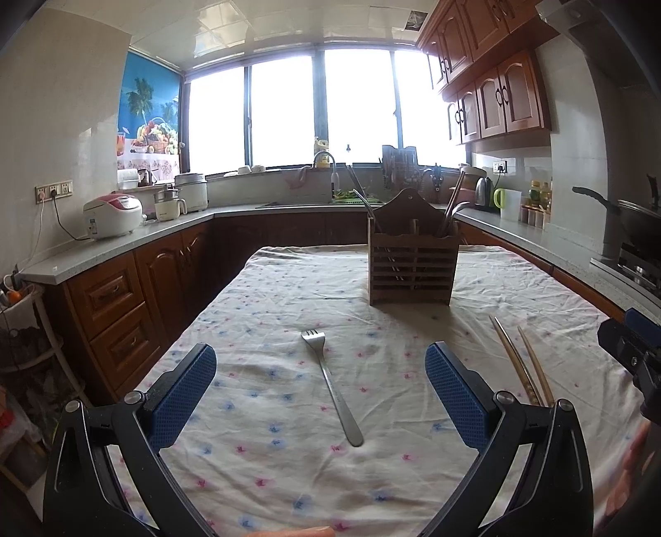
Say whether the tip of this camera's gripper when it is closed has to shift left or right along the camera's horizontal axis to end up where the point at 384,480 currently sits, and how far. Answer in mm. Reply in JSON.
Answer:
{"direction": "right", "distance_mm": 50}

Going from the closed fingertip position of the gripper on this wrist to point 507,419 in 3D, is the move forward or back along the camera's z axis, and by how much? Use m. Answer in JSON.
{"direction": "back", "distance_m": 0.081}

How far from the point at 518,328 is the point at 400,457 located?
28.9 cm

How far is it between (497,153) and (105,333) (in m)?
2.53

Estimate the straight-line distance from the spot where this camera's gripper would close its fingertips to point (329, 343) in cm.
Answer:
19.4

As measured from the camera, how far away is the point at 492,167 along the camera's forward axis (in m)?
1.51

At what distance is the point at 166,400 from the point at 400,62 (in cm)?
263.5

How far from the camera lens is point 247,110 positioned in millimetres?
1951

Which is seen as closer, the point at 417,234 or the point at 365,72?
the point at 417,234

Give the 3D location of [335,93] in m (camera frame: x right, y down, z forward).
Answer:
(0.153, -1.563, 1.848)

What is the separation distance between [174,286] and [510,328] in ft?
4.38

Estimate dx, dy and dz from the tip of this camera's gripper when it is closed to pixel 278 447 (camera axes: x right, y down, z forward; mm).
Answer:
(-32, 111, 42)

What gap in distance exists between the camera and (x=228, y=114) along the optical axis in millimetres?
1980

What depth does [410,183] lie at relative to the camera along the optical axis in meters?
1.67

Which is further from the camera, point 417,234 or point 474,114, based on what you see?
point 474,114

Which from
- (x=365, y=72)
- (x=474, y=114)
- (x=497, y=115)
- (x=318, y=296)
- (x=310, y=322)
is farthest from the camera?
(x=365, y=72)

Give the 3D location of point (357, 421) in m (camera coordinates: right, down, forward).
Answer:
(0.035, 0.135, 0.197)

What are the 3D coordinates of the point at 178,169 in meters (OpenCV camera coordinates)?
(-1.355, -0.987, 2.069)

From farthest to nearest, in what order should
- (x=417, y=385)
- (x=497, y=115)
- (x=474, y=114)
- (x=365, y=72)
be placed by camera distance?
(x=365, y=72) → (x=474, y=114) → (x=497, y=115) → (x=417, y=385)

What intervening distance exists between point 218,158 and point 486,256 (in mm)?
2327

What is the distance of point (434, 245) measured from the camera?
0.37m

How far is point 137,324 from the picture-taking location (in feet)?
2.87

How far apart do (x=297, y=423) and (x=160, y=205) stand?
157.8 cm

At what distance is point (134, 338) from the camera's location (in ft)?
2.78

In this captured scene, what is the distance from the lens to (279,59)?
68.24 inches

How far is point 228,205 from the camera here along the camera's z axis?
2078mm

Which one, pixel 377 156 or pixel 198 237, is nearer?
pixel 198 237
